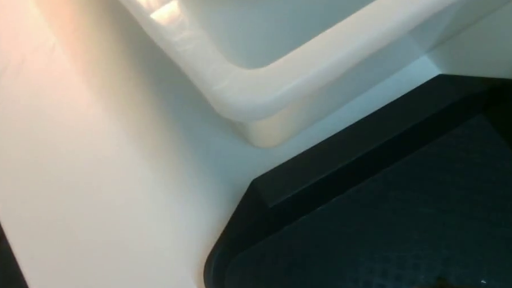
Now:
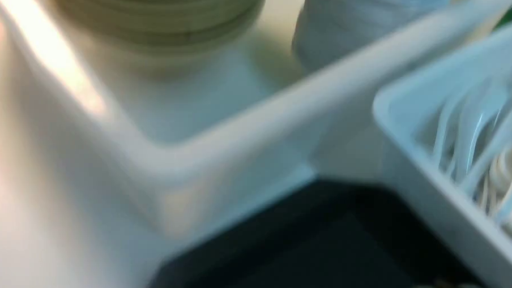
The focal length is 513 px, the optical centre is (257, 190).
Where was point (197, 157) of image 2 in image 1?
[288, 84]
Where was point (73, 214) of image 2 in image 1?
[164, 131]
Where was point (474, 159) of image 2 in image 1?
out of view
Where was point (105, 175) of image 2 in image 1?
[193, 86]
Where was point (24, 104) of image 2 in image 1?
[106, 6]
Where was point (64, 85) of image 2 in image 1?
[133, 0]
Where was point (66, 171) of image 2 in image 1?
[153, 83]
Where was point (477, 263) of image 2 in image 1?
out of view
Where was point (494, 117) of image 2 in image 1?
out of view
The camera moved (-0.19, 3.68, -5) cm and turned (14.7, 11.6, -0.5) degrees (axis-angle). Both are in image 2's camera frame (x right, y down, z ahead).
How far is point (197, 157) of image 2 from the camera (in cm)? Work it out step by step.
In image 1: (288, 84)
Lens distortion: small
Corrected for the turn = (288, 84) rotated by (-14.7, -11.6, 0.5) degrees = (184, 217)
Shift in y = 217 − 157 = 60 px
Pixels from centre = 217 − 190 = 27 px
Depth = (focal length × move down − pixels from centre × move ahead) ÷ shift = (513 × 3.68 − 27 × (-5)) ÷ 60 = (1887.84 − (-135)) ÷ 60 = 2022.84 ÷ 60 = 33.7 cm
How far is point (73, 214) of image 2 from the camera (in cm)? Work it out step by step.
In image 1: (164, 131)
Lens distortion: small
Corrected for the turn = (164, 131) rotated by (-14.7, -11.6, 0.5) degrees = (50, 263)
Shift in y = 263 − 214 = 49 px
Pixels from centre = 263 − 190 = 73 px
Depth = (focal length × move down − pixels from centre × move ahead) ÷ shift = (513 × 3.68 − 73 × (-5)) ÷ 49 = (1887.84 − (-365)) ÷ 49 = 2252.84 ÷ 49 = 46.0 cm
